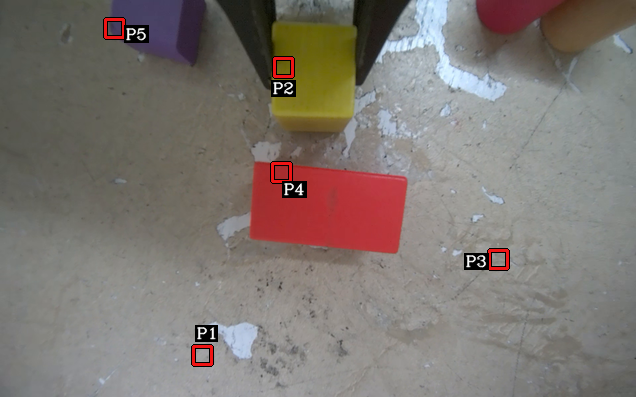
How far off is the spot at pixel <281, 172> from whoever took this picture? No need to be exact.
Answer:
0.09 m
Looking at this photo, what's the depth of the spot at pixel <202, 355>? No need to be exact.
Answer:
0.13 m
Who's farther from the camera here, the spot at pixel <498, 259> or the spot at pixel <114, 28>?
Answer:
the spot at pixel <498, 259>
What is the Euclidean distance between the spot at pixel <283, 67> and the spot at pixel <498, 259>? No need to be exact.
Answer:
0.14 m
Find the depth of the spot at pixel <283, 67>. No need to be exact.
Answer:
0.08 m
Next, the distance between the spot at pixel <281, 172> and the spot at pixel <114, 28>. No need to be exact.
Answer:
0.09 m
